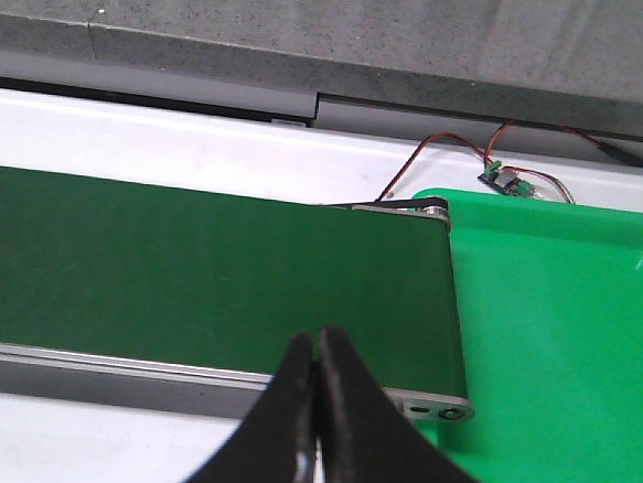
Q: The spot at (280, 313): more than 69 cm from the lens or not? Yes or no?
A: no
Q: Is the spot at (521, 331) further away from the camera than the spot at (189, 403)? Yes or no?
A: yes
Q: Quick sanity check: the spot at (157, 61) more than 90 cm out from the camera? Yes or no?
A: no
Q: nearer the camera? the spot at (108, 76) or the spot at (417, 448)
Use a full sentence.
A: Of the spot at (108, 76) and the spot at (417, 448), the lower depth value goes to the spot at (417, 448).
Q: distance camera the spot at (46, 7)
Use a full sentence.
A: In camera coordinates, the spot at (46, 7) has a depth of 52.0 cm.
